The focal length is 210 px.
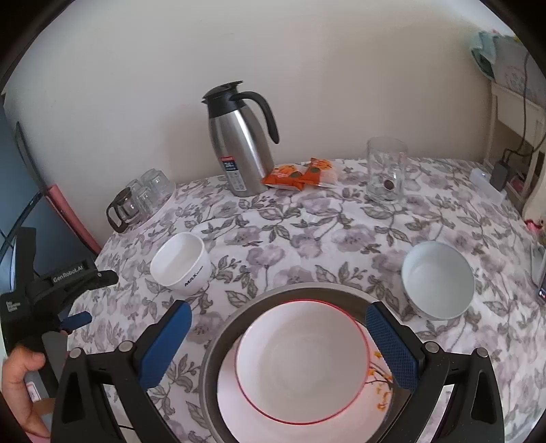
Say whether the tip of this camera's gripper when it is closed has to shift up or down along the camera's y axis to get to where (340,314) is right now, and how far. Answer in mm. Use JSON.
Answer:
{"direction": "down", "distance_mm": 29}

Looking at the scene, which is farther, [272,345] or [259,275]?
[259,275]

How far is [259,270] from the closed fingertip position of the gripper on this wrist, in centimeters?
22.2

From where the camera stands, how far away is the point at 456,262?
21.2 centimetres

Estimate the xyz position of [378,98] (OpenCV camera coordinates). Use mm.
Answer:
(259, -362, 398)

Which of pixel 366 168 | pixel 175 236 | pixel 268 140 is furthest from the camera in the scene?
pixel 268 140

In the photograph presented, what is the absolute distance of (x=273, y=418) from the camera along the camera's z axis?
121 mm

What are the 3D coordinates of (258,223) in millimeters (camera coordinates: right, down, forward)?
(-39, -35, 431)

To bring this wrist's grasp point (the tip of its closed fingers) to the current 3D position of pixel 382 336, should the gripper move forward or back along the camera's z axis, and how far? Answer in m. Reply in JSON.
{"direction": "back", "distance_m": 0.044}

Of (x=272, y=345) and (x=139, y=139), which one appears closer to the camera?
(x=272, y=345)

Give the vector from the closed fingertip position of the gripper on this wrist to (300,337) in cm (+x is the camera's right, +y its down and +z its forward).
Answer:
(2.5, 7.0, 8.3)

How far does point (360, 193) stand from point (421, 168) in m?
0.216

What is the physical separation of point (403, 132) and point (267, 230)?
18.14 inches

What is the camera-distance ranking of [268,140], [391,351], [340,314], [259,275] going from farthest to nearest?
1. [268,140]
2. [259,275]
3. [340,314]
4. [391,351]

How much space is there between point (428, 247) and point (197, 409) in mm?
397

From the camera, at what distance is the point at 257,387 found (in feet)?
0.541

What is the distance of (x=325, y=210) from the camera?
399 millimetres

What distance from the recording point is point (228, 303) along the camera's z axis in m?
0.320

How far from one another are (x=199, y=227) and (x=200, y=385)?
1.178 feet

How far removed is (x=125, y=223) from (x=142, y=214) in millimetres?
89

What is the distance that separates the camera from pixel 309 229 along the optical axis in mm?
379

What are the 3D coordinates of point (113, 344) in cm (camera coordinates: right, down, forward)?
(-34.6, 22.2, 30.2)

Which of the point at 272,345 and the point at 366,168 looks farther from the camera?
the point at 366,168

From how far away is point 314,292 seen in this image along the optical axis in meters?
0.232

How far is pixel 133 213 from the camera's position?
23.04 inches

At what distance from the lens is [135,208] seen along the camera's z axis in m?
0.580

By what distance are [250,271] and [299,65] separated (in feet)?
1.608
